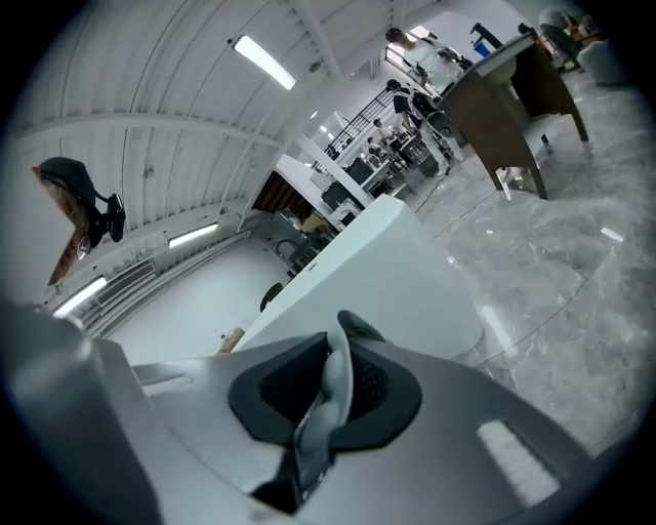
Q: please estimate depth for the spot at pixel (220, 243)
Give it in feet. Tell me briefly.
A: About 11.7 ft from the camera.
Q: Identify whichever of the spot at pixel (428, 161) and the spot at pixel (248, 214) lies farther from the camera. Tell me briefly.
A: The more distant is the spot at pixel (248, 214).
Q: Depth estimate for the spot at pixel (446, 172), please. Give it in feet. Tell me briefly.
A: Looks like 6.0 ft.
